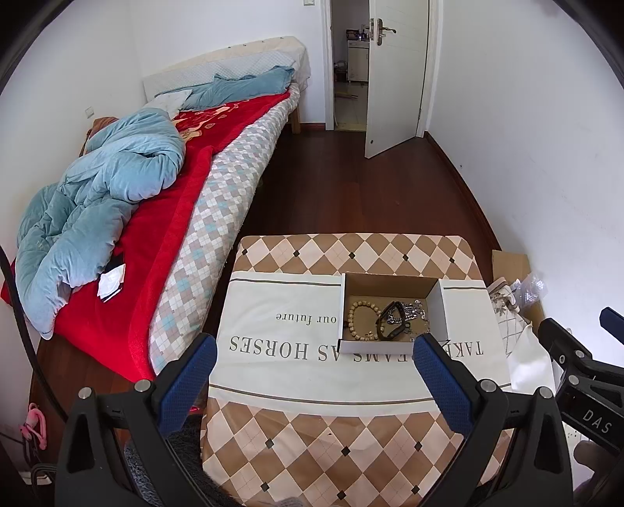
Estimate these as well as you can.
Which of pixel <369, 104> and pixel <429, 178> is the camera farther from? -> pixel <429, 178>
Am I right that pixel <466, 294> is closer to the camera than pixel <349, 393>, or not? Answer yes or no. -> no
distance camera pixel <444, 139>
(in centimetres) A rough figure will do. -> 154 cm
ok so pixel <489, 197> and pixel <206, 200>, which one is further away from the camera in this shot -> pixel <489, 197>
